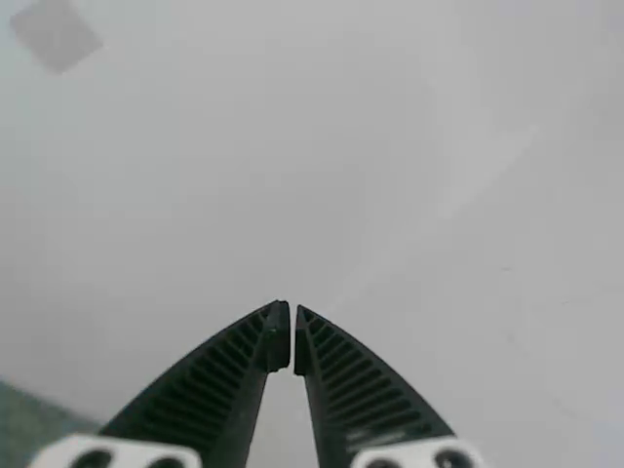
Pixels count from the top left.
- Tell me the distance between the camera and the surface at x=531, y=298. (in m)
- 0.599 m
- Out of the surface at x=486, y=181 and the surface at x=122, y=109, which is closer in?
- the surface at x=122, y=109
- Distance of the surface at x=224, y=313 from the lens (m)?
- 0.648 m
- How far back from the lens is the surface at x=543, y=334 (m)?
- 0.583 m
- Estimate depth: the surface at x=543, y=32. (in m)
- 0.585 m
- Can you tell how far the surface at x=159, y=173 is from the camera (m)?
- 0.515 m
